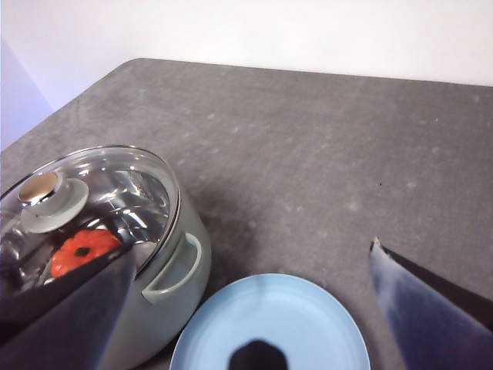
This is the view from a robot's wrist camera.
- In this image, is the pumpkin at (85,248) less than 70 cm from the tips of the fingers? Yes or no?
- yes
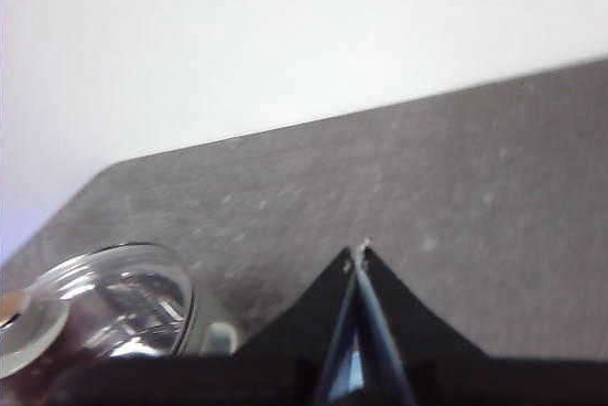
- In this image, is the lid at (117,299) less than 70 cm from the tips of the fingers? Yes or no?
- yes
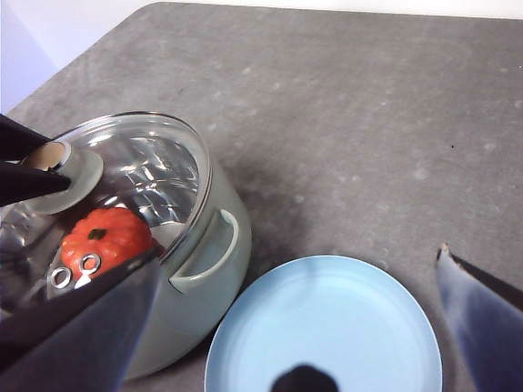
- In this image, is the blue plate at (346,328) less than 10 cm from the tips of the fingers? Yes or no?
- no
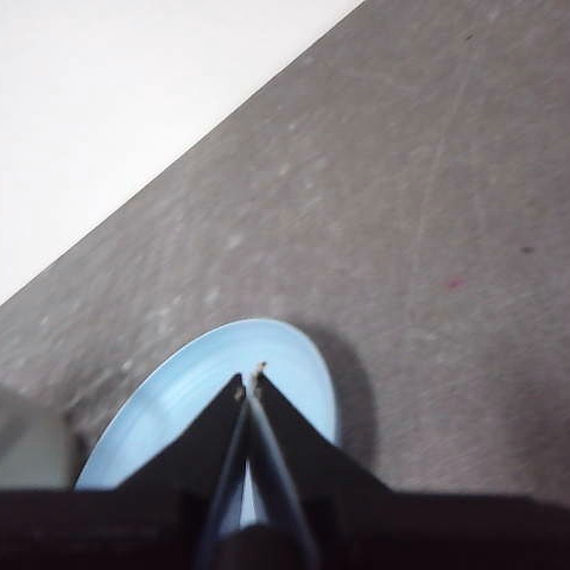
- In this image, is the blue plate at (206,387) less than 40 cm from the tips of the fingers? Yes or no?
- yes
